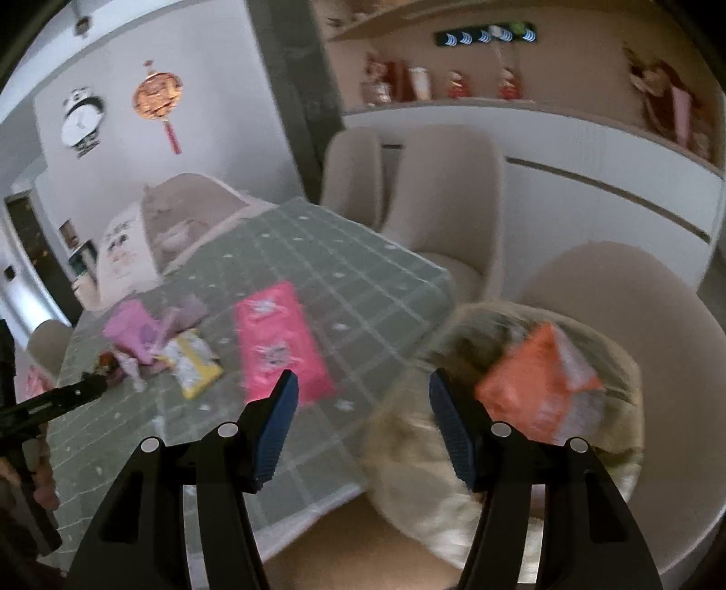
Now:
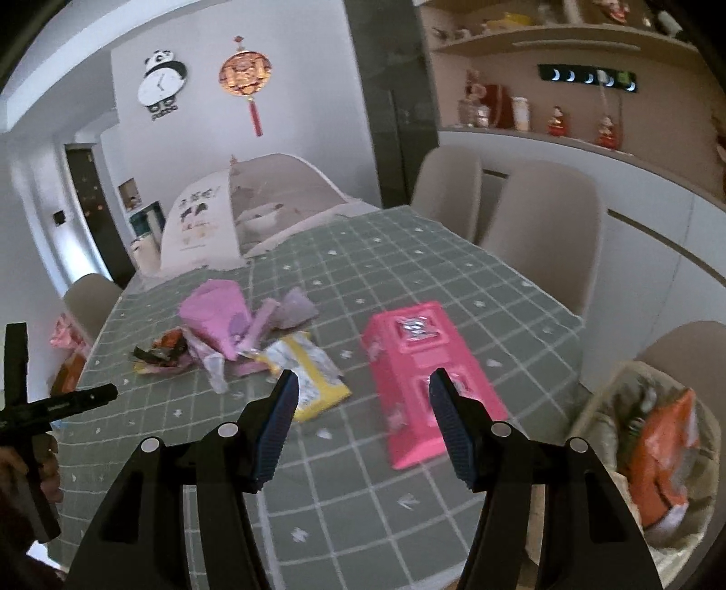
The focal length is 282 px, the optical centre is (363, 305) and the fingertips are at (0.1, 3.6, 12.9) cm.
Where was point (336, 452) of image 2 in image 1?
[212, 419]
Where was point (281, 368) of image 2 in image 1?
[175, 361]
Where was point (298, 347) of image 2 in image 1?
[185, 341]
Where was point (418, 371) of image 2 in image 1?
[256, 342]
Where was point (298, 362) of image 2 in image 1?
[184, 353]
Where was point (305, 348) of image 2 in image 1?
[190, 341]
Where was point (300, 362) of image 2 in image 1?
[185, 353]
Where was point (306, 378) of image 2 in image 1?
[191, 365]
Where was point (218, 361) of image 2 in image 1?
[134, 365]
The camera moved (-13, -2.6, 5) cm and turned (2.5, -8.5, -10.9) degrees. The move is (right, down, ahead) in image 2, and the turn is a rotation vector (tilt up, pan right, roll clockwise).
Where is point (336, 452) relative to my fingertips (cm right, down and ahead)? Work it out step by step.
Match in image 1: (212, 419)
Lens distortion: too large to triangulate
Depth ≈ 23.8 cm
Right of the camera ≈ -2.5 cm
Down from the camera ≈ 13.7 cm
From the fingertips = (right, down, depth) - fingertips = (-2.5, 13.7, 23.8) - (0.1, 3.6, 12.9) = (-2.6, 10.1, 10.9) cm
Between the fingers? no
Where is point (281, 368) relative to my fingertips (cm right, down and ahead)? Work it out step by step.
Match in image 1: (175, 361)
Lens distortion: too large to triangulate
Depth ≈ 30.2 cm
Right of the camera ≈ -9.3 cm
Down from the camera ≈ 7.1 cm
From the fingertips = (right, down, depth) - fingertips = (-9.3, 7.1, 30.2) - (0.1, 3.6, 12.9) = (-9.4, 3.5, 17.3) cm
Between the fingers? no
